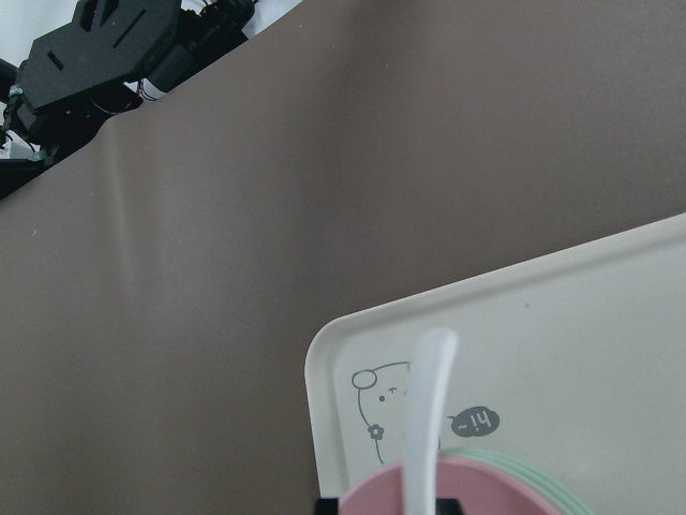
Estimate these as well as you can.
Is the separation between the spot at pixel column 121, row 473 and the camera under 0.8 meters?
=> yes
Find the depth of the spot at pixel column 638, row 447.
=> Maybe 24.5 centimeters.
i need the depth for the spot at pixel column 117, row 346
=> Its depth is about 45.9 centimeters.
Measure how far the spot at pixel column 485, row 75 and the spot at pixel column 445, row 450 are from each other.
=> Looks like 24.3 centimeters.
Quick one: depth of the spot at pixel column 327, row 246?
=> That's 36.8 centimeters.
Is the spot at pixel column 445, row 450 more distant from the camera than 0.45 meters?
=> no
